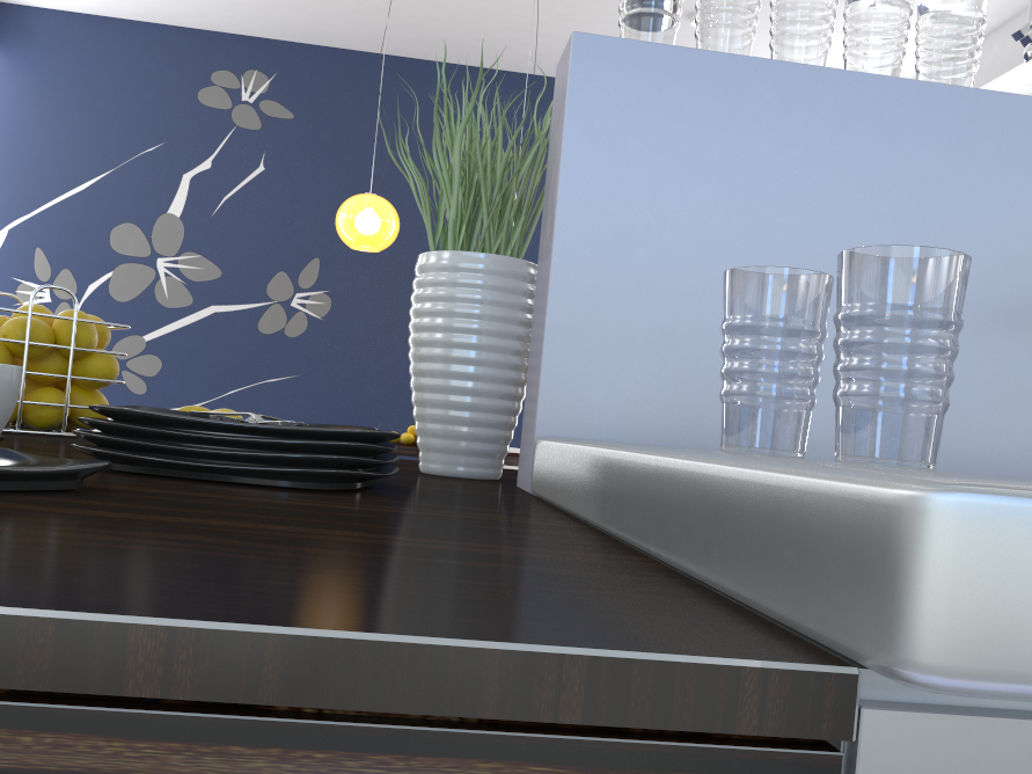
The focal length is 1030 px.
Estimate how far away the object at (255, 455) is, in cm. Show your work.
Endpoints: (83, 440), (392, 463)
Real size ≈ 24.7 cm
Size in pixels = sqrt((392 - 83)^2 + (463 - 440)^2) = 310 px
Distance = focal length * real size / size in pixels = 1030 * 24.7 / 310 = 82.1 cm
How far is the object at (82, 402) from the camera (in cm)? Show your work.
Endpoints: (72, 384), (72, 429)
Real size ≈ 5.6 cm
Size in pixels = 429 - 384 = 45 px
Distance = focal length * real size / size in pixels = 1030 * 5.6 / 45 = 128.2 cm
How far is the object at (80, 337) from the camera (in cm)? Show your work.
Endpoints: (68, 309), (68, 360)
Real size ≈ 6.1 cm
Size in pixels = 360 - 309 = 51 px
Distance = focal length * real size / size in pixels = 1030 * 6.1 / 51 = 123.2 cm
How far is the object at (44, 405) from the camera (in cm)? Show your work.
Endpoints: (43, 386), (43, 429)
Real size ≈ 5.2 cm
Size in pixels = 429 - 386 = 43 px
Distance = focal length * real size / size in pixels = 1030 * 5.2 / 43 = 124.6 cm
